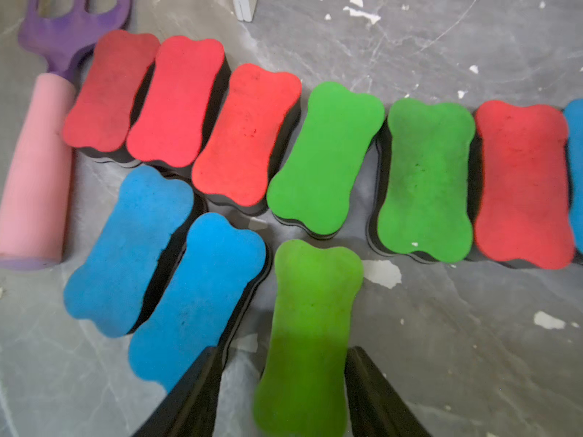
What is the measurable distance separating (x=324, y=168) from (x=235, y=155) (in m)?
0.04

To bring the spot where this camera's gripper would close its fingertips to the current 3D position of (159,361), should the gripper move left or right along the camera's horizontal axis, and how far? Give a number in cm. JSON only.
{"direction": "left", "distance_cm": 5.1}

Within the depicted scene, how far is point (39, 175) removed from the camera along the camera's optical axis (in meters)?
0.12

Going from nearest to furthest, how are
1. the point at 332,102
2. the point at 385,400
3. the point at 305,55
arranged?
the point at 385,400
the point at 332,102
the point at 305,55

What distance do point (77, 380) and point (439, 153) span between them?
0.657 feet

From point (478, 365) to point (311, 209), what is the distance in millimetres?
99

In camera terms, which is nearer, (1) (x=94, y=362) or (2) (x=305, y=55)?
(1) (x=94, y=362)

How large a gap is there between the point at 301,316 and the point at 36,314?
0.14 m

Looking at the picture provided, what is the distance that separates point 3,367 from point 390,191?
0.682ft

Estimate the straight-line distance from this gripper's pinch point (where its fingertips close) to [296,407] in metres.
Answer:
0.02

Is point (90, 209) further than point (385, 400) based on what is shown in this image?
Yes

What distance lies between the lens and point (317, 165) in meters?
0.12

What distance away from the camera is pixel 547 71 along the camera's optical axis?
0.15m

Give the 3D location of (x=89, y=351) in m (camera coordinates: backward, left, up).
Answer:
(-0.118, 0.102, -0.063)

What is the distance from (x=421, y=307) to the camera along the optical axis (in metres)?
0.12

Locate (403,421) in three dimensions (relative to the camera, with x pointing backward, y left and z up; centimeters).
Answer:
(-6.1, -2.7, -4.6)

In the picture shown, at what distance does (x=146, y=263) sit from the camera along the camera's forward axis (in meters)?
0.11

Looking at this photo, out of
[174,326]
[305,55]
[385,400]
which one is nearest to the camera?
[385,400]

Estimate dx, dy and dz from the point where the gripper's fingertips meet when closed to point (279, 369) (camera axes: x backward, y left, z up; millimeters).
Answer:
(0, 1, -3)

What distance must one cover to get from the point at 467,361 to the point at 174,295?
0.13 m

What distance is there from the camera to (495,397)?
0.11m

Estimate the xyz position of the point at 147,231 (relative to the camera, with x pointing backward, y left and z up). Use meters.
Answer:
(-0.111, 0.067, -0.006)

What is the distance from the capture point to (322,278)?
10.2 centimetres

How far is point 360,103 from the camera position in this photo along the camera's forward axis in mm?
123

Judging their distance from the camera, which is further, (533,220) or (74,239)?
(74,239)

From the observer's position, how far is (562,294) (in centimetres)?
12.0

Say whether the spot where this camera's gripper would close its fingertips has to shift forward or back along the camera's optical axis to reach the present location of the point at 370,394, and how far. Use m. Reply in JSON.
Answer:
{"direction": "back", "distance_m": 0.025}
